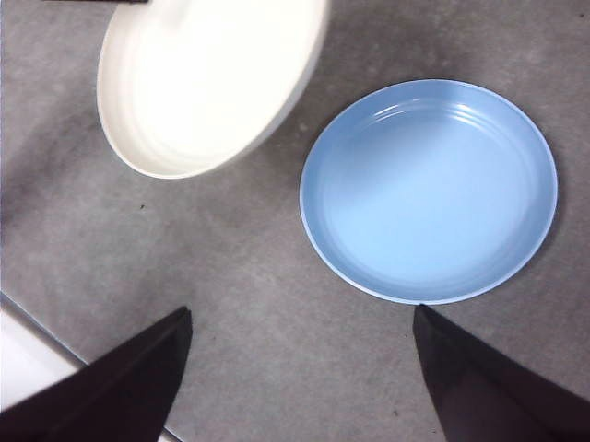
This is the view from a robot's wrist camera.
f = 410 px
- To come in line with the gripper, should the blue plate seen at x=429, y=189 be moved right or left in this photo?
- Left
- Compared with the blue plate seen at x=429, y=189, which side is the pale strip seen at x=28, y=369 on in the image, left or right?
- Left
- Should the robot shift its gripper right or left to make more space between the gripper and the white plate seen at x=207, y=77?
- Right
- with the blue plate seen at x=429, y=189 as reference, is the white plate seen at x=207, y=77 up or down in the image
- Up
